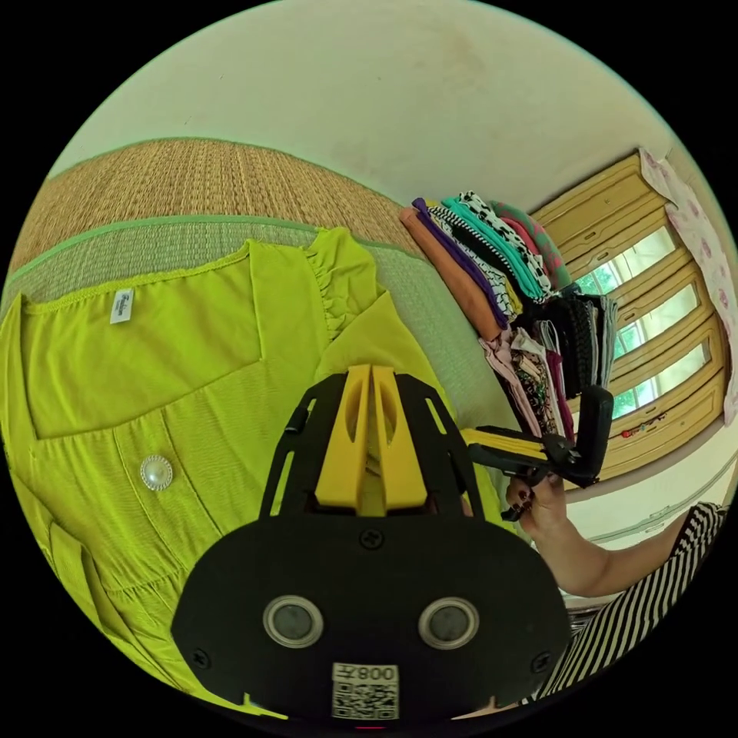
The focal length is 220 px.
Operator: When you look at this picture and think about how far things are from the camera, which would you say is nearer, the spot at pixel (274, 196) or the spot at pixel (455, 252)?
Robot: The spot at pixel (274, 196) sits closer.
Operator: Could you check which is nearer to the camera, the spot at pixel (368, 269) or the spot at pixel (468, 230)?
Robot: Should be the spot at pixel (368, 269).
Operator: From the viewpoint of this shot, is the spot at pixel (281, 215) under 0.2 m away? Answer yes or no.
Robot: no
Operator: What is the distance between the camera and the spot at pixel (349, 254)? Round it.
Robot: Roughly 0.47 m.
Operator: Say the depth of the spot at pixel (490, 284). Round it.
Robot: Its depth is about 0.89 m.
